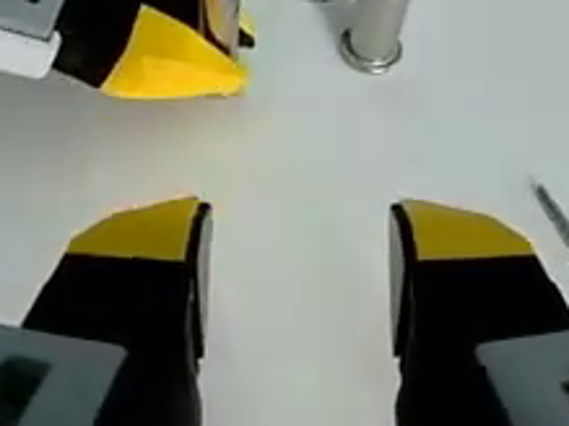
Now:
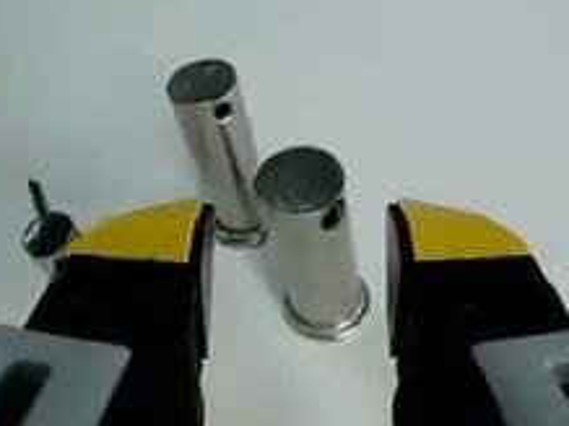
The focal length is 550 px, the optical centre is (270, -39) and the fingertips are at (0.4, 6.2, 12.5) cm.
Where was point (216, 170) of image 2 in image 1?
out of view
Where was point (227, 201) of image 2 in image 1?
out of view
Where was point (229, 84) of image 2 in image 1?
out of view
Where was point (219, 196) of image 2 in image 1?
out of view
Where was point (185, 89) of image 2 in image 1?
out of view
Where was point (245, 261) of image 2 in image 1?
[314, 13]
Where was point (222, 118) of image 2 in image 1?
out of view
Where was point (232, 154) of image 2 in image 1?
out of view
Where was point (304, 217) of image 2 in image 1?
out of view
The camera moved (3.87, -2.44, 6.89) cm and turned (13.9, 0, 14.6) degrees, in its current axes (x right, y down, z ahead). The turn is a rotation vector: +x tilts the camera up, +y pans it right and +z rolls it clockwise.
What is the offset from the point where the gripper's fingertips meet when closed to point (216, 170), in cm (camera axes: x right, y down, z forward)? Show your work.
In image 1: out of view, so can't triangulate
Depth by eye ≈ 15.0 cm
Right of the camera ≈ -1.5 cm
Down from the camera ≈ 6.0 cm
Offset = (right, down, depth) - fingertips = (-1.5, 6.0, 15.0) - (0.4, 6.2, 12.5) = (-1.9, -0.2, 2.5) cm
Between the fingers? no
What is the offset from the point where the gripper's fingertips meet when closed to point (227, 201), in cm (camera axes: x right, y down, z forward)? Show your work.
In image 1: out of view, so can't triangulate
Depth by eye ≈ 15.6 cm
Right of the camera ≈ -1.3 cm
Down from the camera ≈ 7.3 cm
Offset = (right, down, depth) - fingertips = (-1.3, 7.3, 15.6) - (0.4, 6.2, 12.5) = (-1.7, 1.1, 3.1) cm
Between the fingers? no
